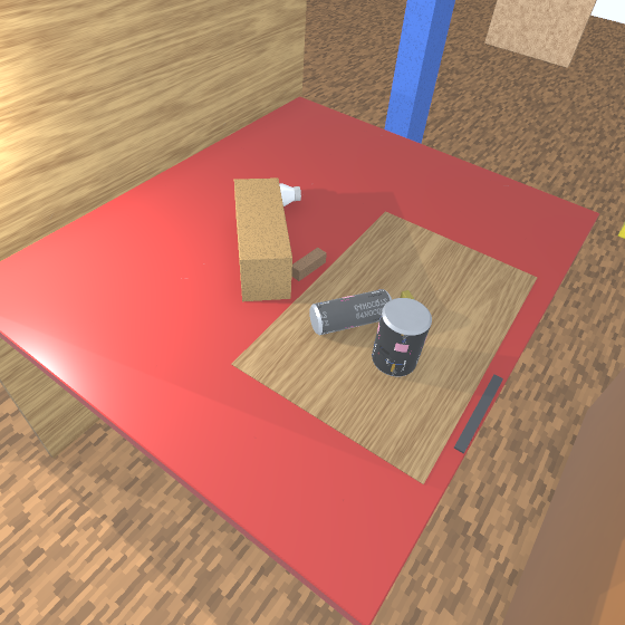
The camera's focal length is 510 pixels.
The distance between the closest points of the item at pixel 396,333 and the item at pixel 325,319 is 3.2 cm.
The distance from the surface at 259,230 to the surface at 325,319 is 19.9 cm.
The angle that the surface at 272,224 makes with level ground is 0 deg.
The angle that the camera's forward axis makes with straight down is 43 deg.
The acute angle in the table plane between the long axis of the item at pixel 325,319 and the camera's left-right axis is 19 deg.
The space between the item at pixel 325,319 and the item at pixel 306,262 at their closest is 9.3 cm.
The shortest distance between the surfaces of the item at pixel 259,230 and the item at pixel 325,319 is 5.8 cm.
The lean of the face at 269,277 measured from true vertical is 0 deg.
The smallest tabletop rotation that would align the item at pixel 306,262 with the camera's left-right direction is 48 deg.
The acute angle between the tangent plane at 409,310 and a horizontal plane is 0 deg.
